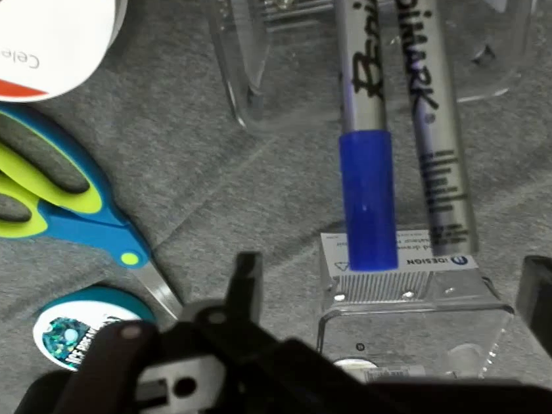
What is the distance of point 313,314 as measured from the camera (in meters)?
0.359

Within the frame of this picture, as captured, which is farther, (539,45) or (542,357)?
(542,357)

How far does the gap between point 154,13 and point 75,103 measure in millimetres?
63

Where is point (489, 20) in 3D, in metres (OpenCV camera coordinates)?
(0.081, -0.071, 0.181)

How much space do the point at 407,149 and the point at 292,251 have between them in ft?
0.329

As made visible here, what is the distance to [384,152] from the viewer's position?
0.512 ft

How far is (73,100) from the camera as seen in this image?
249 mm

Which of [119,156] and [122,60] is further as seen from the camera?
[119,156]

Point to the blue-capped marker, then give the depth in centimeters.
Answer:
(370,192), 15.5 centimeters

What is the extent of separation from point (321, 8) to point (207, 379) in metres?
0.172

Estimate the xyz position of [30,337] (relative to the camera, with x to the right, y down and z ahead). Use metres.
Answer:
(-0.178, 0.095, 0.360)

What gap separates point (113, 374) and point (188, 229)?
210 millimetres

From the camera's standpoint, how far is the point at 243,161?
0.273m

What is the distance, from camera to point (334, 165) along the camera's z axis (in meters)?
0.278

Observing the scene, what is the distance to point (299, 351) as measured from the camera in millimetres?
94

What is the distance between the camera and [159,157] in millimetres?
271

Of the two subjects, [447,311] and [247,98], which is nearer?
[247,98]

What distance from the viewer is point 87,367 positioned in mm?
98
